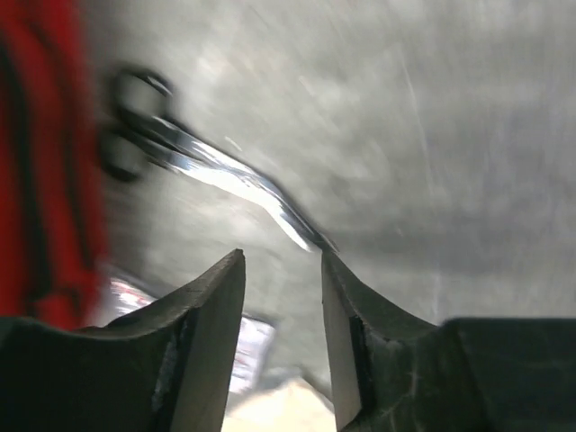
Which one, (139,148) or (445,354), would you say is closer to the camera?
(445,354)

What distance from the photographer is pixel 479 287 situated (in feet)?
0.61

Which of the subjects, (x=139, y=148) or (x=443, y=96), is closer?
(x=443, y=96)

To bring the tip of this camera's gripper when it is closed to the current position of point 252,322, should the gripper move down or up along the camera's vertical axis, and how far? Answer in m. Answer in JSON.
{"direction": "down", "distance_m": 0.046}

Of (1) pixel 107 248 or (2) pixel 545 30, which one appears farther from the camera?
(1) pixel 107 248

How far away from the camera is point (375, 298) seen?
0.304 feet

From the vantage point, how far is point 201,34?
174 millimetres

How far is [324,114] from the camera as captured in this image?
0.17 meters

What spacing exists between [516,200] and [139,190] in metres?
0.20

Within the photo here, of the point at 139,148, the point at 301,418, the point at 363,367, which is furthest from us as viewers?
the point at 301,418

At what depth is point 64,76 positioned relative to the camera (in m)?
0.16

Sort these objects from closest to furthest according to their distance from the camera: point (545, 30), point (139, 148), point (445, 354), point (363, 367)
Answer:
point (445, 354)
point (363, 367)
point (545, 30)
point (139, 148)

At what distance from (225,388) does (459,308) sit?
0.456 ft

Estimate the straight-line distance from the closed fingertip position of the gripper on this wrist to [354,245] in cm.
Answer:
5.7

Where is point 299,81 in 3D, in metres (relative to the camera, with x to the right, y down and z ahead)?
(0.002, -0.065, 0.173)

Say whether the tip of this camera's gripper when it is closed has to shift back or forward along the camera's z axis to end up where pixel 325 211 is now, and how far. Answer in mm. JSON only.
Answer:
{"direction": "forward", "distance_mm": 40}

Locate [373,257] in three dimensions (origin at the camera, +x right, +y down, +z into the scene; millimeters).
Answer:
(43, 24, 192)

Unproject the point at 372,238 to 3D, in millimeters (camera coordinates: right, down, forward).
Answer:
(41, 13, 189)

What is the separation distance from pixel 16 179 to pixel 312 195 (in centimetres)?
13.4

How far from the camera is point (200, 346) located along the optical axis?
0.08m

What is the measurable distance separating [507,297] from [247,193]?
149mm

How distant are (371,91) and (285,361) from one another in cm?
16.5

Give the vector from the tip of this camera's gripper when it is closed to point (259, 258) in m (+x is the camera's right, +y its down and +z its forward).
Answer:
(-0.015, 0.007, 0.054)

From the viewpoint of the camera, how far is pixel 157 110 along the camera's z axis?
18.8 centimetres

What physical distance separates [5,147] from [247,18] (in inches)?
4.69

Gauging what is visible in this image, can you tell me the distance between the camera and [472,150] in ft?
0.55

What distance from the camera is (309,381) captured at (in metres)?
0.22
